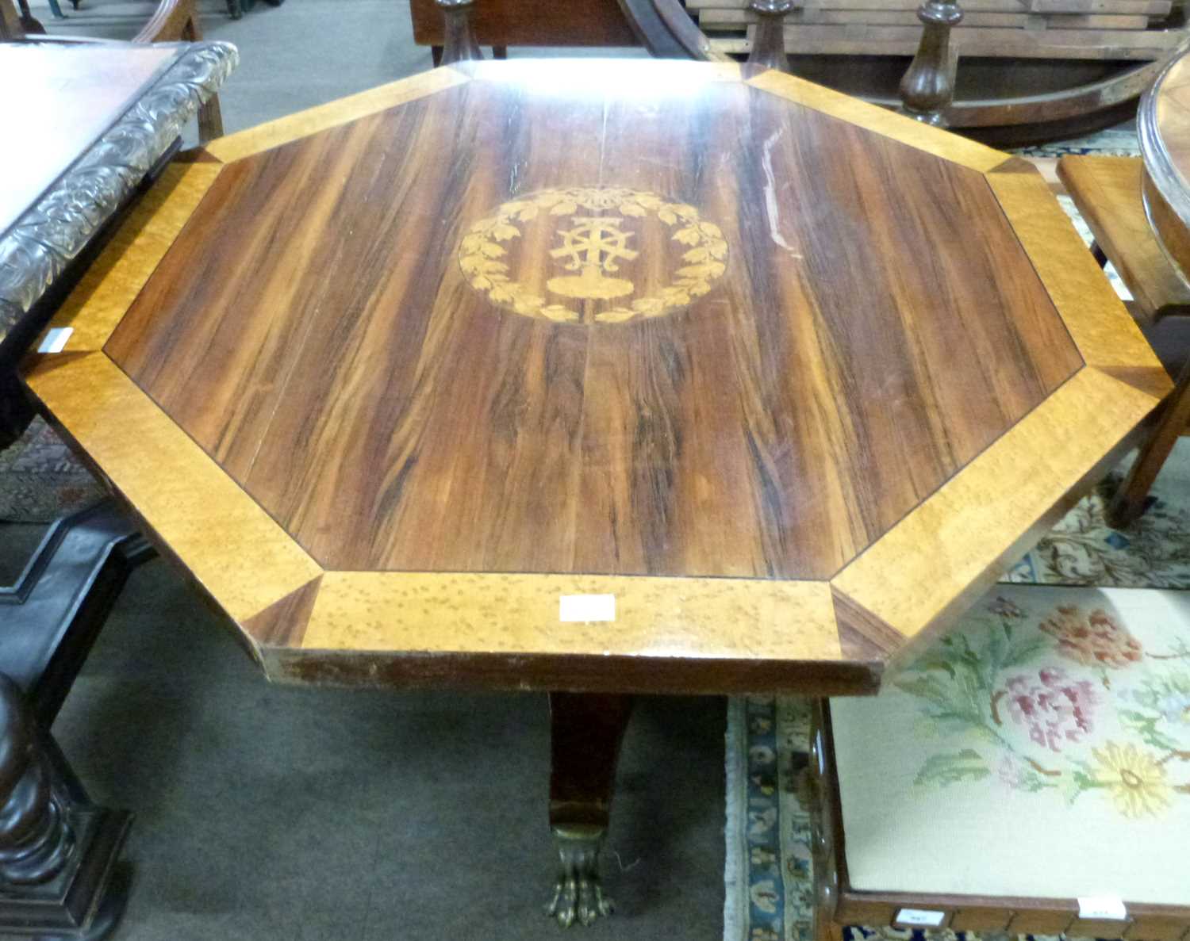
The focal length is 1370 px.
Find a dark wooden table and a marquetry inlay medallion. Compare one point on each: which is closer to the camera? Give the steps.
Dark wooden table: at (594, 385), depth ≈ 124.2 cm
Marquetry inlay medallion: at (594, 256), depth ≈ 141.2 cm
Compare the depths: 124.2 < 141.2
Closer to the camera: dark wooden table
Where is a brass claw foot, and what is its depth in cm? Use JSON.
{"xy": [578, 877], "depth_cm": 147.9}
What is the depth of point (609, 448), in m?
1.180
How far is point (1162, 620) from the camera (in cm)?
131.9
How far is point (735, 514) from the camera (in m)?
1.125
